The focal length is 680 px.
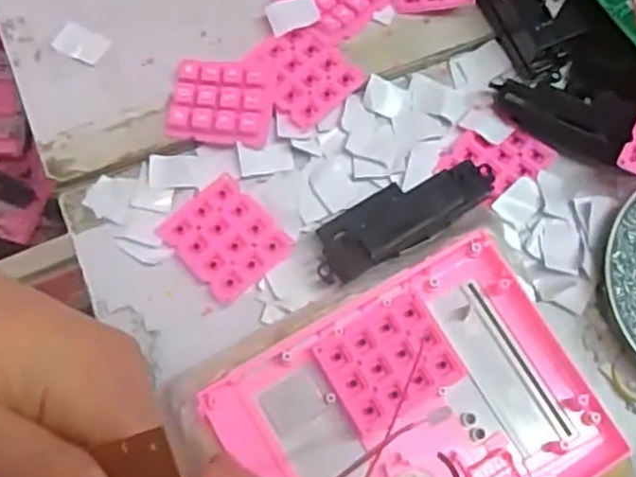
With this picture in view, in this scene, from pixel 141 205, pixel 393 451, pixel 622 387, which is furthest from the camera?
pixel 141 205

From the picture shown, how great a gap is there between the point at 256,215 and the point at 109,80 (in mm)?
119

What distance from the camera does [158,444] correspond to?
19.5cm

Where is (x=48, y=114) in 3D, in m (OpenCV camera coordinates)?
(-0.150, -0.069, 0.409)

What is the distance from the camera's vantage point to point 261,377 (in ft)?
1.100

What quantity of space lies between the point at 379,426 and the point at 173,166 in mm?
192

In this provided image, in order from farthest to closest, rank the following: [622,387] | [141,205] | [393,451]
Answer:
[141,205], [622,387], [393,451]

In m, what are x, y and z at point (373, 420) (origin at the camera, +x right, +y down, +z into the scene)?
(0.026, 0.087, 0.319)

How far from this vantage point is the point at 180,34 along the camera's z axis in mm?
427

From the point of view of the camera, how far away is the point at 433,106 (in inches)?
16.14

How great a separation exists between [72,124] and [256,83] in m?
0.106

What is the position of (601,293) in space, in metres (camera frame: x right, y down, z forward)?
(0.158, 0.031, 0.363)

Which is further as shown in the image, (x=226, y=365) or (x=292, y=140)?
(x=292, y=140)

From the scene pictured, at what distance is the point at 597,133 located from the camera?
377 millimetres

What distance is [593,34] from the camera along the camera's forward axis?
379 millimetres

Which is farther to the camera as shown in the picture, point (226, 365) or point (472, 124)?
point (472, 124)

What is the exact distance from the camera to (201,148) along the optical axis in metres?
0.407

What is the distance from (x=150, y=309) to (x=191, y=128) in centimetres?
10.3

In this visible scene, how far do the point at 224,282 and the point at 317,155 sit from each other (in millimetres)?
90

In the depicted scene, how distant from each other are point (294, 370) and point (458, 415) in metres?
0.083

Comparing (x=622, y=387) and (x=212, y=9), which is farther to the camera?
(x=212, y=9)

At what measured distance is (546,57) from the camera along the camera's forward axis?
389 millimetres

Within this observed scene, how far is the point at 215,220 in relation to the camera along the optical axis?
38.7 centimetres
